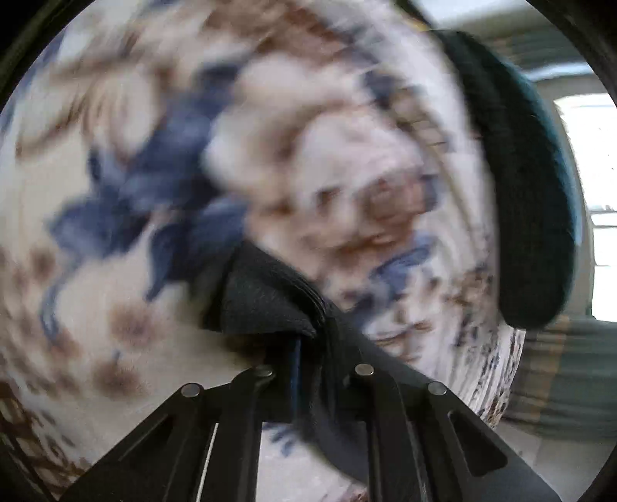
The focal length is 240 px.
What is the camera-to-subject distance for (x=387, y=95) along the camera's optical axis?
0.580ft

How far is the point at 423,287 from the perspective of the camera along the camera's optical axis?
0.659 ft

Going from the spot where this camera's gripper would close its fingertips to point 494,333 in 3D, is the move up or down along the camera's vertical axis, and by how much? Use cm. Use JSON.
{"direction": "down", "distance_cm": 13.7}

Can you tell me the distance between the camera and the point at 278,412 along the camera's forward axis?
6.5cm

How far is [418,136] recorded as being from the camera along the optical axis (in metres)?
0.202

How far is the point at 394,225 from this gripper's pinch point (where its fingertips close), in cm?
10.1

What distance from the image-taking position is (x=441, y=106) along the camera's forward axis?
254mm

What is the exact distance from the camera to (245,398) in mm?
61

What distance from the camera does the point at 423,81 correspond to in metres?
0.232

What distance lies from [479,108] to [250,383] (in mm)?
762

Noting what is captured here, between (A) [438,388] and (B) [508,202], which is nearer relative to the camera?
(A) [438,388]

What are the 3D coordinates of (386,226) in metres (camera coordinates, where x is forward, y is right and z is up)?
(0.168, 0.057, 0.027)

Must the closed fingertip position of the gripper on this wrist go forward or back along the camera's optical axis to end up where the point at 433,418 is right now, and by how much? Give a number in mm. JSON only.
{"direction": "back", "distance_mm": 78}

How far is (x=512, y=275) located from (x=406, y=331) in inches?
20.77

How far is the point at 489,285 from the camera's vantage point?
35.0 cm

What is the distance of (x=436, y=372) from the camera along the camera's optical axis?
0.231 metres

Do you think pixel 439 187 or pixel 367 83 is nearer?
pixel 367 83

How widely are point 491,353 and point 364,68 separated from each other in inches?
25.12

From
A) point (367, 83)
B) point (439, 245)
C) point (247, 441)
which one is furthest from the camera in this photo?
point (439, 245)

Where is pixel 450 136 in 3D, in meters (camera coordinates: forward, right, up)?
(0.256, 0.198, 0.178)

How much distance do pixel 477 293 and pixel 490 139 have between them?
17.88 inches

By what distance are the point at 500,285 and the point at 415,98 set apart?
471 millimetres

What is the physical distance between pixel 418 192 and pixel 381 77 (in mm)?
126

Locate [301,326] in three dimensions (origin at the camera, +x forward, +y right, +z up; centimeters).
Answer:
(10.3, -0.4, -2.9)

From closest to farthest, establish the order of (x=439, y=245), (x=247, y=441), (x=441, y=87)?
1. (x=247, y=441)
2. (x=439, y=245)
3. (x=441, y=87)

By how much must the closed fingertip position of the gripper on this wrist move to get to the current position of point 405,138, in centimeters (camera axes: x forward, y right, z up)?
(5.7, 9.0, 15.1)

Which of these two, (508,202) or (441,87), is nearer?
(441,87)
